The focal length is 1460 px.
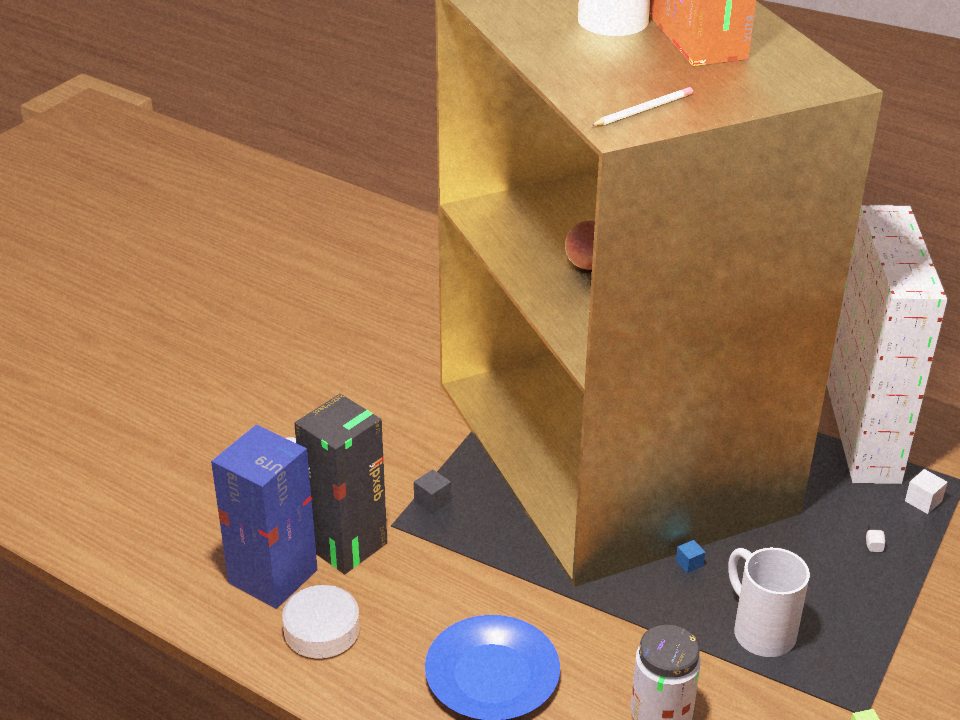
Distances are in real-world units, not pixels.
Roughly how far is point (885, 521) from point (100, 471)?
98.5 centimetres

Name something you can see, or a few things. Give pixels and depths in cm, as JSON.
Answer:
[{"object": "plug", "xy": [875, 538], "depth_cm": 174.7}]

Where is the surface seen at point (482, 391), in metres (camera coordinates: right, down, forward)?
(0.003, 0.043, 1.982)

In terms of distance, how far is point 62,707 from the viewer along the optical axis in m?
2.381

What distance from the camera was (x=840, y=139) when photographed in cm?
146.6

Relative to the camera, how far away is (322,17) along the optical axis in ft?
14.607

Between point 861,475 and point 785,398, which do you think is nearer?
point 785,398

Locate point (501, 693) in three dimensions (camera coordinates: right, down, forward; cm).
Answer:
(2.3, 36.0, 158.1)

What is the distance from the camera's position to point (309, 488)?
1.646 meters

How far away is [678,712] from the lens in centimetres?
151.7

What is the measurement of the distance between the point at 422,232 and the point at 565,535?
71.0 centimetres

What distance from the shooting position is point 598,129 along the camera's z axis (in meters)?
1.389

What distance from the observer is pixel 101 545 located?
1759mm

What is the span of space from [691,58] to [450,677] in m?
0.706

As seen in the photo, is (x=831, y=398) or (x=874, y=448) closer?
(x=874, y=448)

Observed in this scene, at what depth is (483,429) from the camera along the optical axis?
6.297 ft

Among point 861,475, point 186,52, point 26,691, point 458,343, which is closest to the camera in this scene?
point 861,475

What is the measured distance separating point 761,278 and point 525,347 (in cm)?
54.0
